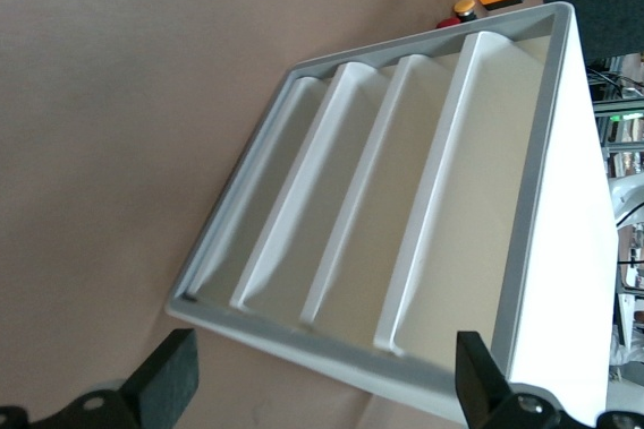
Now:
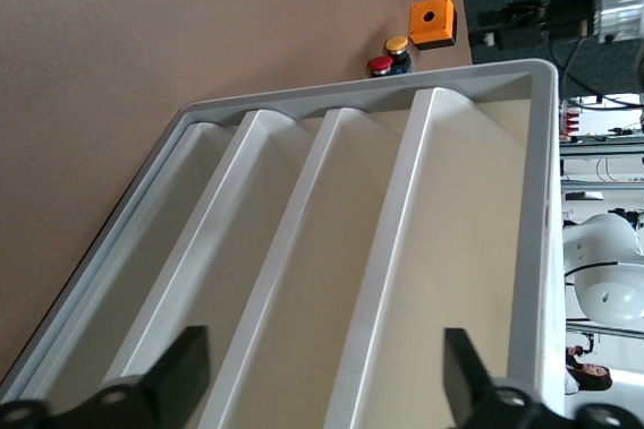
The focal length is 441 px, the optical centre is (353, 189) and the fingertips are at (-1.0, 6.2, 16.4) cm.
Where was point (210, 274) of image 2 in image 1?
[315, 189]
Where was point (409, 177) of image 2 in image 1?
[457, 103]
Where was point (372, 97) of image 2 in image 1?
[434, 45]
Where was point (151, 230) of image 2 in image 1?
[272, 160]
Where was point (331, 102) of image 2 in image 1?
[403, 51]
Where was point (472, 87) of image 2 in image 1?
[510, 29]
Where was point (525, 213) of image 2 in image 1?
[535, 125]
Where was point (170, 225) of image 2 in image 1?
[286, 156]
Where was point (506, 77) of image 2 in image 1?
[535, 18]
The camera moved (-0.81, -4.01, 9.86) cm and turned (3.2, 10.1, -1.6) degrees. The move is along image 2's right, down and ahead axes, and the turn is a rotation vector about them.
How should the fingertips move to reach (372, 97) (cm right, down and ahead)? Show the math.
Match in image 1: (434, 45)
Lens distortion: small, but the shift is too small to rely on once the turn is undone
Depth by eye ≈ 28.8 cm
Right of the camera = (x - centre x) × depth / focal length = (372 - 353) × 28.8 / 441 = 1.2 cm
Down from the camera = (y - centre y) × depth / focal length = (97 - 189) × 28.8 / 441 = -6.0 cm
From the fingertips = (right, down, depth) - fingertips = (1.2, -6.0, 28.8) - (-1.0, 6.2, 16.4) = (2.2, -12.2, 12.4) cm
Between the fingers? no
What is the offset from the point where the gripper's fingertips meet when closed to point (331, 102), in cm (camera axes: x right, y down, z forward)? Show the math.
Match in image 1: (403, 51)
Lens distortion: small
Without the rotation = (403, 51) rotated by (-3.2, -10.1, 1.6) degrees = (328, 79)
Shift in y = 79 - 102 = -23 px
Pixels from centre = 79 - 189 = -110 px
Depth = (focal length × move down - pixels from centre × move ahead) / shift = (441 × (-4.01) - (-110) × 9.86) / (-23) = (-1768.41 - (-1084.6)) / (-23) = -683.81 / (-23) = 29.7 cm
Right of the camera = (x - centre x) × depth / focal length = (331 - 353) × 29.7 / 441 = -1.5 cm
Down from the camera = (y - centre y) × depth / focal length = (102 - 189) × 29.7 / 441 = -5.9 cm
From the fingertips = (right, down, depth) - fingertips = (-1.5, -5.9, 29.7) - (-1.0, 6.2, 16.4) = (-0.5, -12.1, 13.3) cm
Between the fingers? no
